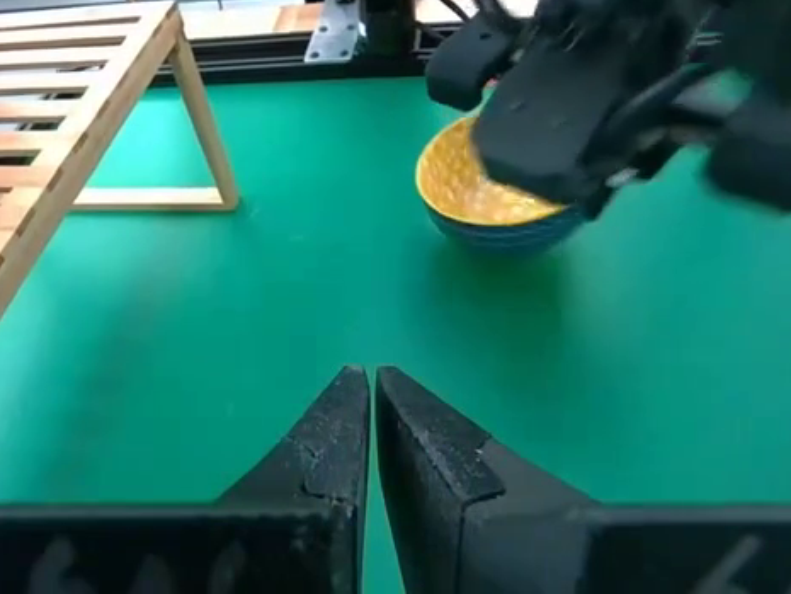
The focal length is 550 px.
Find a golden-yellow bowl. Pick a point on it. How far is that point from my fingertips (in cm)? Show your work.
Where the fingertips would meet: pixel (372, 390), depth ≈ 11.0 cm
Golden-yellow bowl: pixel (529, 228), depth ≈ 34.8 cm
Ahead = object depth - fingertip depth = 34.8 - 11.0 = 23.8 cm
Right of the fingertips ≈ 12.2 cm
Down from the fingertips ≈ -6.0 cm
Straight-line distance = sqrt(ahead^2 + right^2 + down^2) = sqrt(23.8^2 + 12.2^2 + (-6.0)^2) = 27.4 cm
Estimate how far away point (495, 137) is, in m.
0.233
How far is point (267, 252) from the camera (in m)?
0.434
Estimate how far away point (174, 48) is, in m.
0.359
